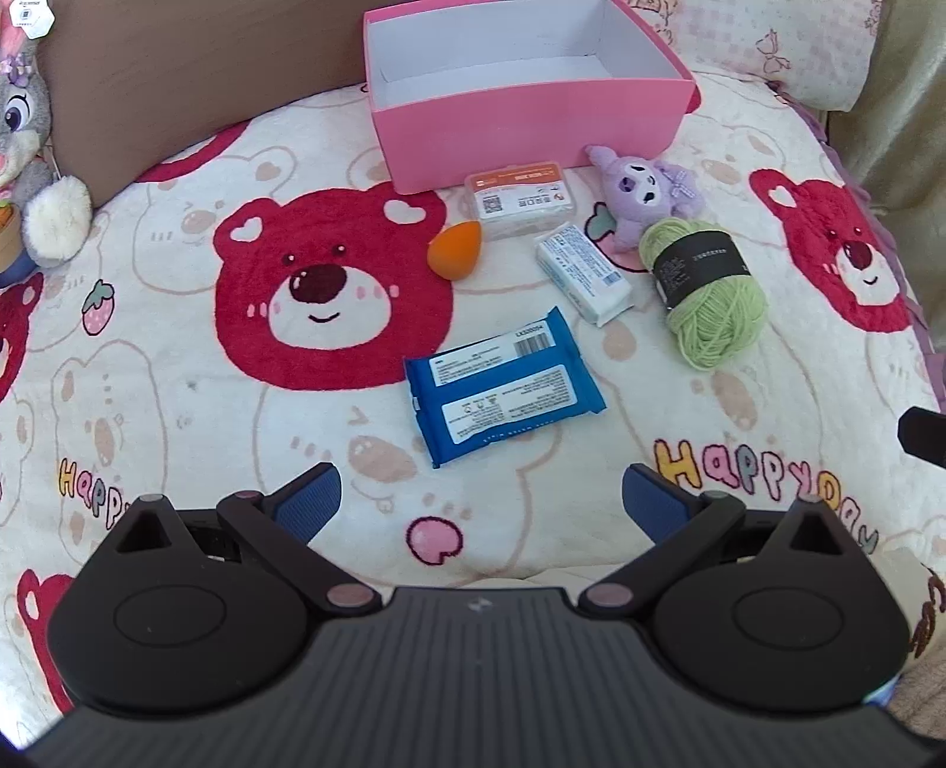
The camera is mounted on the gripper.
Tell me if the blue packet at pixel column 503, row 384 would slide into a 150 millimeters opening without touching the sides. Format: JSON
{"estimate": true}
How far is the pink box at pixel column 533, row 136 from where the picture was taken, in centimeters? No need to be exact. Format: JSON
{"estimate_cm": 34}
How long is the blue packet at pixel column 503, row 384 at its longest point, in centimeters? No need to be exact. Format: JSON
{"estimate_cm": 13}
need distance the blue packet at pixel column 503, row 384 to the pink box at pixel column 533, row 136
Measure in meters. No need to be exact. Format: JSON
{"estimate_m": 0.22}
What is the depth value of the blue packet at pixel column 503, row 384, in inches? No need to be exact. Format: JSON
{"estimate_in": 12}
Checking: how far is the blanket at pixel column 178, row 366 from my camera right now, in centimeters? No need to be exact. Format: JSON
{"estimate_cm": 34}
